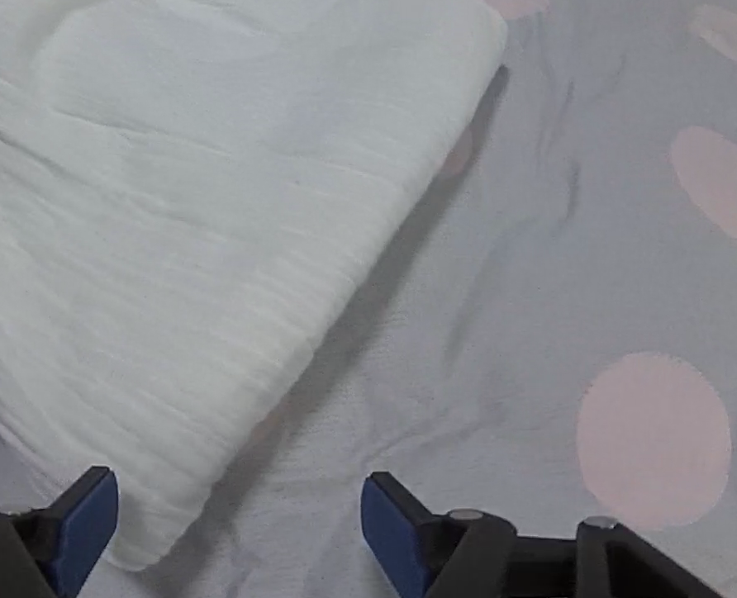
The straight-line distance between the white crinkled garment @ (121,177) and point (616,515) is 22.7 cm.
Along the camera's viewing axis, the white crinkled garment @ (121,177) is 22.8 cm out.
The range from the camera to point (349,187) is 22.4 cm.
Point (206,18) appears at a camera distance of 28.8 cm.
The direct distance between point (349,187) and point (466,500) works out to 11.8 cm.
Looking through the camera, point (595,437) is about 21.8 cm away.
